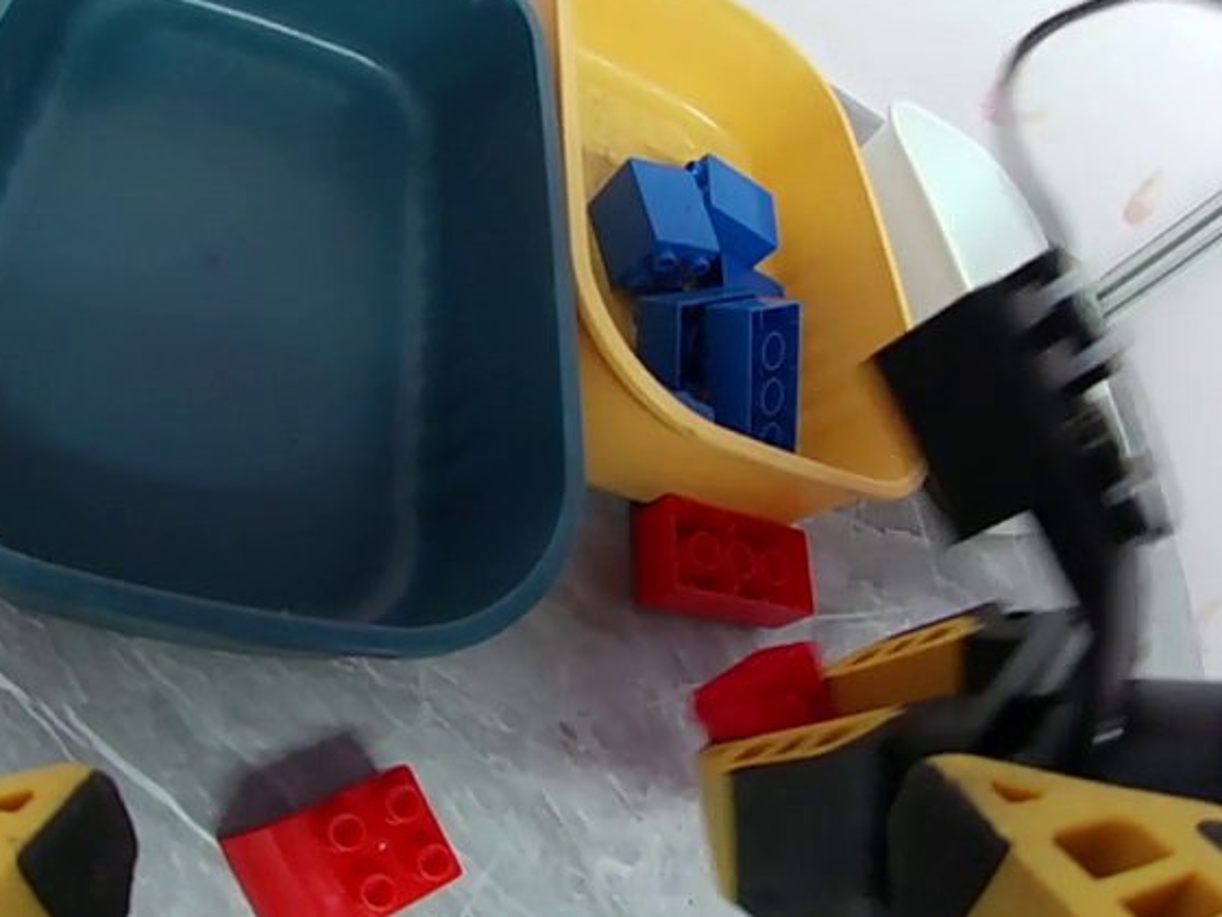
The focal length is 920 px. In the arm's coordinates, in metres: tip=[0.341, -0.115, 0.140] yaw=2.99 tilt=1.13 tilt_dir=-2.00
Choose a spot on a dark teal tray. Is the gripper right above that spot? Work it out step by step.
Dark teal tray: at (212, 364)
Going straight down, the gripper lands at: (242, 843)
Offset right in the image ≈ -0.022 m
Offset up in the image ≈ 0.125 m
Image right, in the arm's axes = (cos(yaw), sin(yaw)) = (cos(2.99), sin(2.99)) = (-0.989, 0.151)
Image up, in the arm's axes = (-sin(yaw), cos(yaw)) = (-0.151, -0.989)
Move = offset right * image right + offset up * image up = -0.022 * (-0.989, 0.151) + 0.125 * (-0.151, -0.989) = (0.003, -0.127) m
Goal = tip + move = (0.341, -0.115) + (0.003, -0.127) = (0.344, -0.242) m
Length of the move = sqrt(0.003^2 + (-0.127)^2) = 0.127 m
Lined up (within 0.02 m)? 0.127 >= 0.02, so no
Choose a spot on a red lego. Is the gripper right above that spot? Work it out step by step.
Red lego: at (358, 857)
Going straight down, the gripper lands at: (242, 843)
Offset right in the image ≈ 0.025 m
Offset up in the image ≈ 0.000 m
Image right, in the arm's axes = (cos(yaw), sin(yaw)) = (cos(2.99), sin(2.99)) = (-0.989, 0.151)
Image up, in the arm's axes = (-sin(yaw), cos(yaw)) = (-0.151, -0.989)
Move = offset right * image right + offset up * image up = 0.025 * (-0.989, 0.151) + 0.000 * (-0.151, -0.989) = (-0.025, 0.004) m
Goal = tip + move = (0.341, -0.115) + (-0.025, 0.004) = (0.316, -0.111) m
Length of the move = sqrt((-0.025)^2 + 0.004^2) = 0.025 m
Lined up (within 0.02 m)? 0.025 >= 0.02, so no
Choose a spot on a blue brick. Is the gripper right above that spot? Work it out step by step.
Blue brick: at (750, 332)
Going straight down, the gripper lands at: (242, 843)
Offset right in the image ≈ 0.137 m
Offset up in the image ≈ 0.165 m
Image right, in the arm's axes = (cos(yaw), sin(yaw)) = (cos(2.99), sin(2.99)) = (-0.989, 0.151)
Image up, in the arm's axes = (-sin(yaw), cos(yaw)) = (-0.151, -0.989)
Move = offset right * image right + offset up * image up = 0.137 * (-0.989, 0.151) + 0.165 * (-0.151, -0.989) = (-0.160, -0.142) m
Goal = tip + move = (0.341, -0.115) + (-0.160, -0.142) = (0.181, -0.257) m
Length of the move = sqrt((-0.160)^2 + (-0.142)^2) = 0.214 m
Lined up (within 0.02 m)? 0.214 >= 0.02, so no
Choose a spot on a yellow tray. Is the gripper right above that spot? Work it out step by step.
Yellow tray: at (671, 75)
Going straight down, the gripper lands at: (242, 843)
Offset right in the image ≈ 0.147 m
Offset up in the image ≈ 0.334 m
Image right, in the arm's axes = (cos(yaw), sin(yaw)) = (cos(2.99), sin(2.99)) = (-0.989, 0.151)
Image up, in the arm's axes = (-sin(yaw), cos(yaw)) = (-0.151, -0.989)
Move = offset right * image right + offset up * image up = 0.147 * (-0.989, 0.151) + 0.334 * (-0.151, -0.989) = (-0.196, -0.308) m
Goal = tip + move = (0.341, -0.115) + (-0.196, -0.308) = (0.145, -0.423) m
Length of the move = sqrt((-0.196)^2 + (-0.308)^2) = 0.365 m
Lined up (within 0.02 m)? 0.365 >= 0.02, so no
